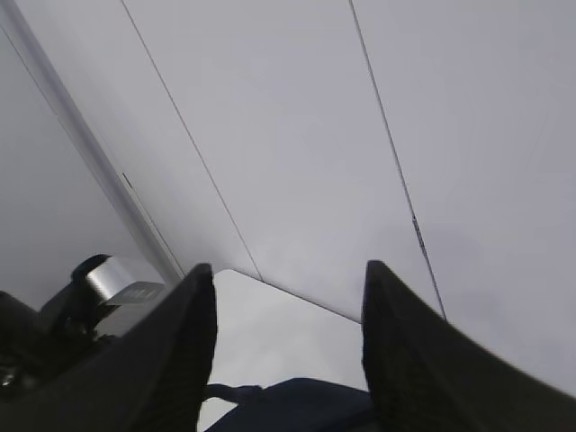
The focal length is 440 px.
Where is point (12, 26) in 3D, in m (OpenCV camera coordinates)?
(-0.558, -0.347, 0.891)

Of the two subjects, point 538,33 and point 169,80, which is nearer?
point 538,33

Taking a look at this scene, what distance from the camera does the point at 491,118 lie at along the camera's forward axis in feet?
1.036

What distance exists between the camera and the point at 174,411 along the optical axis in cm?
8.1

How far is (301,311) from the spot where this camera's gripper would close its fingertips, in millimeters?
612

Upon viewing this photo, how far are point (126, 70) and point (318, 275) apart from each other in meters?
0.442

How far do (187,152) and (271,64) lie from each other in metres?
0.306

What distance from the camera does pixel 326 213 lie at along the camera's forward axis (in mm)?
538

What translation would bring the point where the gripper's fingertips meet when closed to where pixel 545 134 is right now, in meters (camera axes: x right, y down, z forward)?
(0.171, -0.069, 0.174)

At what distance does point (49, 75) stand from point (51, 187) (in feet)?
0.782

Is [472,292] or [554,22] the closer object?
[554,22]

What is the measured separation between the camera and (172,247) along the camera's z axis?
1.081 m

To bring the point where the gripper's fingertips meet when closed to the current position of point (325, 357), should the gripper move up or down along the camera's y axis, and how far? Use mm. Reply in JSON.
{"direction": "down", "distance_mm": 193}

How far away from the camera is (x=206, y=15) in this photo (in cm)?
48.4

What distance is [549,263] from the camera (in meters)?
0.351

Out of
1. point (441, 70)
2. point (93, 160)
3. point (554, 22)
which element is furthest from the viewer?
point (93, 160)

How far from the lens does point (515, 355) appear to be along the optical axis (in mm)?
441

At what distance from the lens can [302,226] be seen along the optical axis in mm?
597

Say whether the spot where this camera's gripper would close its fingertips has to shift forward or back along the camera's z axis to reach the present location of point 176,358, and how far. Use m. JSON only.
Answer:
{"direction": "back", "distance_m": 0.038}

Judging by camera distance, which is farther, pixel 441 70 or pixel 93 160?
pixel 93 160

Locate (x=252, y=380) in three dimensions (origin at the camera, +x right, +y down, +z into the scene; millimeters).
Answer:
(-53, 256, 628)

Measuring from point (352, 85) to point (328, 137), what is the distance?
74 millimetres

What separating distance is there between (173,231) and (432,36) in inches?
31.33

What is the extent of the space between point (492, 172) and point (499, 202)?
2.8 cm

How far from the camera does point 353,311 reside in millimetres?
632

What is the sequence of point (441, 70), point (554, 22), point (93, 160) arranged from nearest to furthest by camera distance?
1. point (554, 22)
2. point (441, 70)
3. point (93, 160)

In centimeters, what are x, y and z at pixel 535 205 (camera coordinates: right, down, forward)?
(18.2, 0.5, 33.1)
